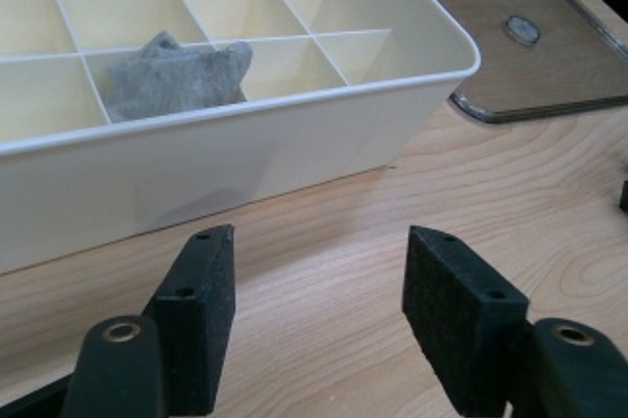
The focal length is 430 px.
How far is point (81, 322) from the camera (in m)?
0.166
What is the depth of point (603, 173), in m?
0.328
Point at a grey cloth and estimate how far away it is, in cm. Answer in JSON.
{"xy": [175, 79], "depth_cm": 16.2}
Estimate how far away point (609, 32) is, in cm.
46.7
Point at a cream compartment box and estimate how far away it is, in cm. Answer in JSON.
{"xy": [12, 181], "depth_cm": 11.9}
